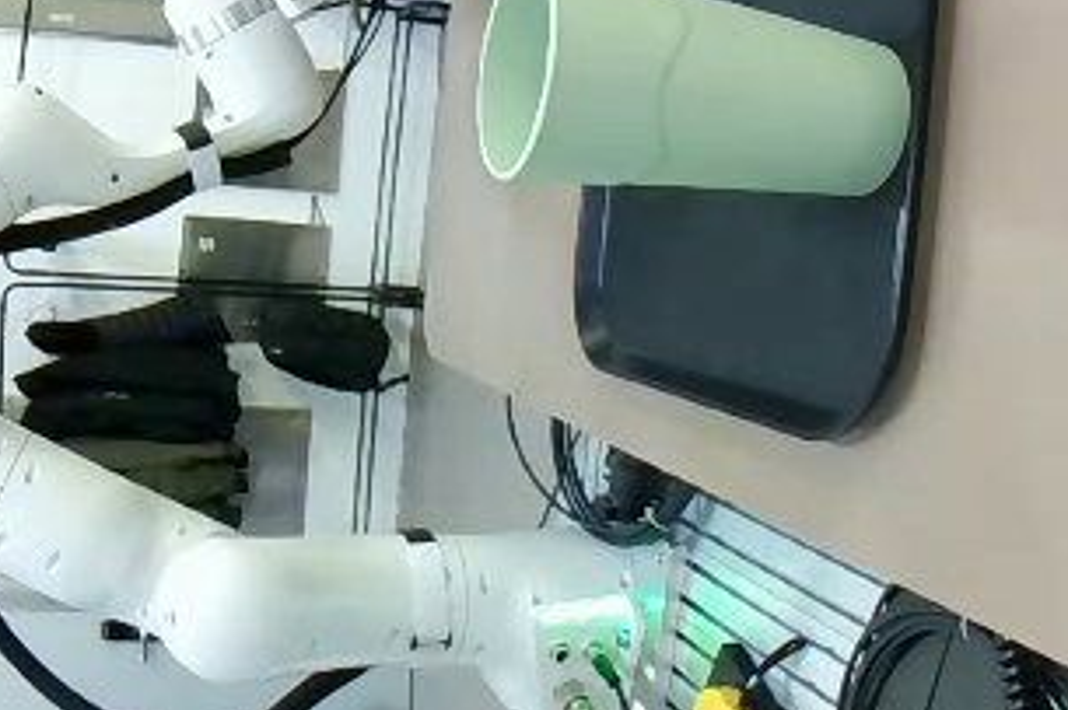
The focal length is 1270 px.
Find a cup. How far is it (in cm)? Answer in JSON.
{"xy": [618, 75], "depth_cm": 43.4}
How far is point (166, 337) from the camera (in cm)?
391.0
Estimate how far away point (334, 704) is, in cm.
442.1
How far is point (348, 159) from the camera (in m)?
4.358
